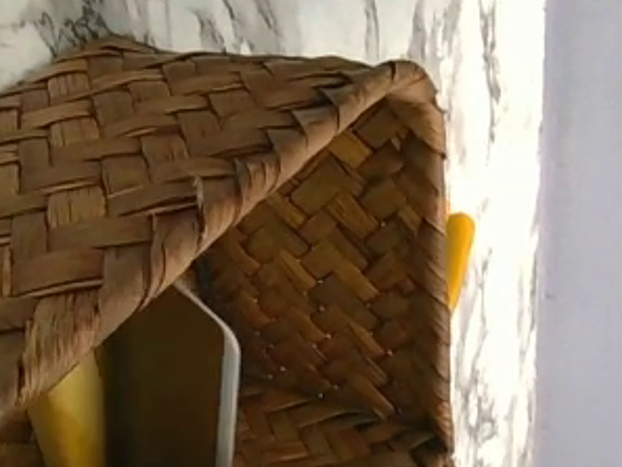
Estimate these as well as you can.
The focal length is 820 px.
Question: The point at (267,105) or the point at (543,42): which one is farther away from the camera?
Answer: the point at (543,42)

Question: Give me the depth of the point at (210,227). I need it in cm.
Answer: about 11.3 centimetres

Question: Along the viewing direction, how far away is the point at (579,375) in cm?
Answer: about 63.4 centimetres

